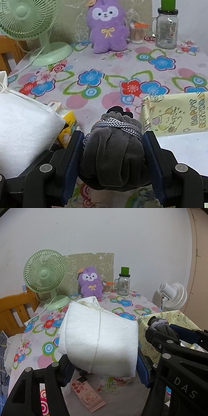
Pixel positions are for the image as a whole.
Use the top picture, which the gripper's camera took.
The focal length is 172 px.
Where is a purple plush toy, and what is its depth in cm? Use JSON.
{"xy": [107, 24], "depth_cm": 54.6}
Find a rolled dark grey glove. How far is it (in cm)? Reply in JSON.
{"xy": [114, 157], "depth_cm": 9.5}
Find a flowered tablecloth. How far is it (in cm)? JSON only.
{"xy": [114, 74], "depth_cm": 47.1}
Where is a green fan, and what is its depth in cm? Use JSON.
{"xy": [25, 13], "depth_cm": 40.3}
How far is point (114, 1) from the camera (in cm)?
57.0
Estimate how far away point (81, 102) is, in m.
0.390
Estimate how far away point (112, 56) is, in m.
0.561
